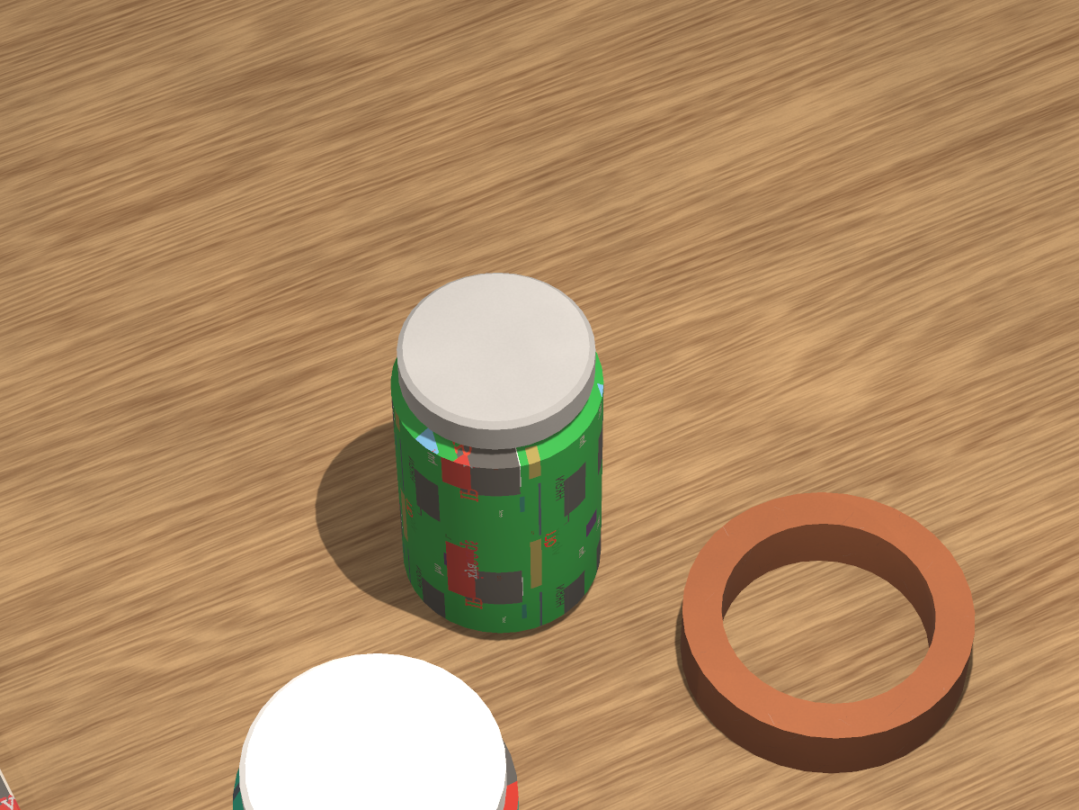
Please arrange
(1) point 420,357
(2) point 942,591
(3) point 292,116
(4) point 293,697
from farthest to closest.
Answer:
(3) point 292,116
(2) point 942,591
(1) point 420,357
(4) point 293,697

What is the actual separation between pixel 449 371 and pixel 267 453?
6.25 inches

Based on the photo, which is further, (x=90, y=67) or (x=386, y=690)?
(x=90, y=67)

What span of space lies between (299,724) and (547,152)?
380 mm

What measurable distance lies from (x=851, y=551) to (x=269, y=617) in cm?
21.4

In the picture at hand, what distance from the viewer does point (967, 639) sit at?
42.66 inches

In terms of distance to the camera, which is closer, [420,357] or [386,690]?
[386,690]

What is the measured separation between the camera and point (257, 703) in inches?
43.22

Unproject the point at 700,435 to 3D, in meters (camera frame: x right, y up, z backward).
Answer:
(0.061, -0.011, -1.168)

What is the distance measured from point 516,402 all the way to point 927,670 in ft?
0.59

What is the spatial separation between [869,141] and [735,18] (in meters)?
0.09

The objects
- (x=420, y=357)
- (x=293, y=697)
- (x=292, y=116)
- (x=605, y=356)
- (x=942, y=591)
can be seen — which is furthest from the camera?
(x=292, y=116)

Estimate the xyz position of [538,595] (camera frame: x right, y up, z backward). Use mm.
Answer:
(0, -68, -1093)

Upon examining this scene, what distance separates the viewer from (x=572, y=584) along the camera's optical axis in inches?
43.38

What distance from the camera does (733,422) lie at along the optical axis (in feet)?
3.84

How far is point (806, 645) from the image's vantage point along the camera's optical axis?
3.644 ft

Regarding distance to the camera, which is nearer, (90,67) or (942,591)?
(942,591)

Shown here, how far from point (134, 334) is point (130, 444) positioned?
2.09 inches

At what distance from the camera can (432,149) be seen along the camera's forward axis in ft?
4.12

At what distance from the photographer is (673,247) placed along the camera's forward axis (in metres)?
1.22

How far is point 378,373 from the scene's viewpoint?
1186 millimetres

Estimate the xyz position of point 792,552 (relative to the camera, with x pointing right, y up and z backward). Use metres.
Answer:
(0.093, -0.054, -1.126)

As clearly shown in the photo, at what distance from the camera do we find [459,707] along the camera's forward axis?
943mm
